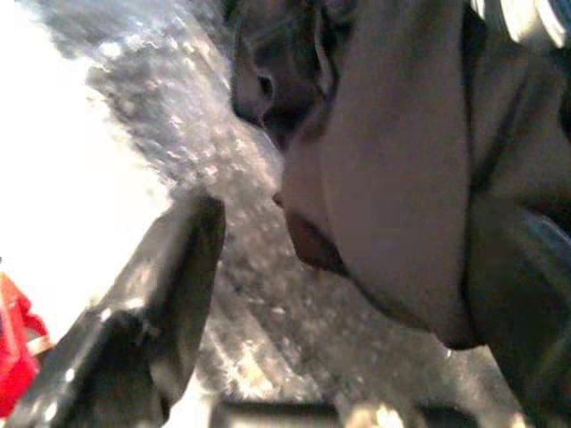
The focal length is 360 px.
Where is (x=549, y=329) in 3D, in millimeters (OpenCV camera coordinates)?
(49, 22, 67)

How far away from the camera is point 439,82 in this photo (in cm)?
10.1

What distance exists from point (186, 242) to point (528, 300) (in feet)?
0.226

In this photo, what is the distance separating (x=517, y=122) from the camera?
104mm

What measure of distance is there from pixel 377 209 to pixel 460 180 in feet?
0.074

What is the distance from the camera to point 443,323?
10.0 cm

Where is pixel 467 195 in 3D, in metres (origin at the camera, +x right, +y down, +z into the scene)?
(0.045, -0.004, 0.089)

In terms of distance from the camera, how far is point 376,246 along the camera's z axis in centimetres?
9.8

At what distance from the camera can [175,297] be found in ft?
0.206

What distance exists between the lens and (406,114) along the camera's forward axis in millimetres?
101

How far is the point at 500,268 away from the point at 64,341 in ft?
0.277

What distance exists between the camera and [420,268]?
9.6cm

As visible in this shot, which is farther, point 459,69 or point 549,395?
point 459,69

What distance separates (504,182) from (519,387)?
4.8cm

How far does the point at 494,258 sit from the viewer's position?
3.16 inches

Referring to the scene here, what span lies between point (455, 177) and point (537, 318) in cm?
3.7

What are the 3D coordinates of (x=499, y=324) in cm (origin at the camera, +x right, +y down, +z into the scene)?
(5.1, 2.7, 8.6)

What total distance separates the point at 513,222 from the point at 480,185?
0.053 ft

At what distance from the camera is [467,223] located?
8.9 centimetres

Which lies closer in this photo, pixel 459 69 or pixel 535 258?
pixel 535 258
